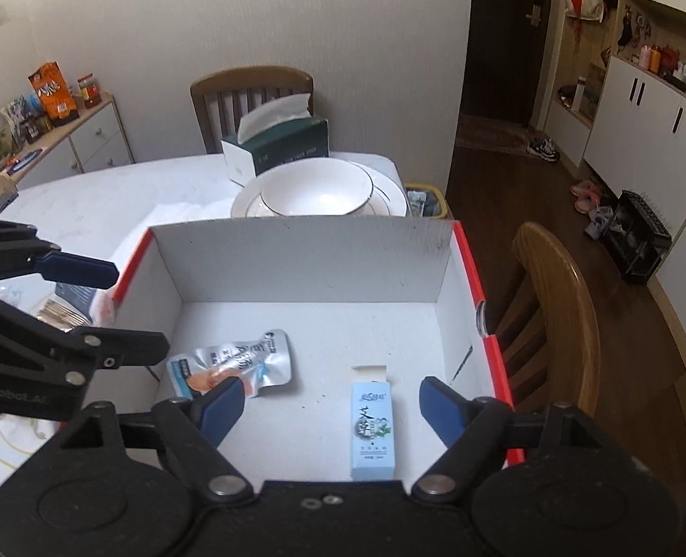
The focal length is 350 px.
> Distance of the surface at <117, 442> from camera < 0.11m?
Yep.
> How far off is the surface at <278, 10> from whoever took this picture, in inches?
34.6in.
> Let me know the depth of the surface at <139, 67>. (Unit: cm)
97.1cm.
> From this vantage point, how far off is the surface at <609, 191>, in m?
1.756m.
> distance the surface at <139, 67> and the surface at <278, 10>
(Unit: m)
0.546m.
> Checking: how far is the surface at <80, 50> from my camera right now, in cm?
86.1cm.
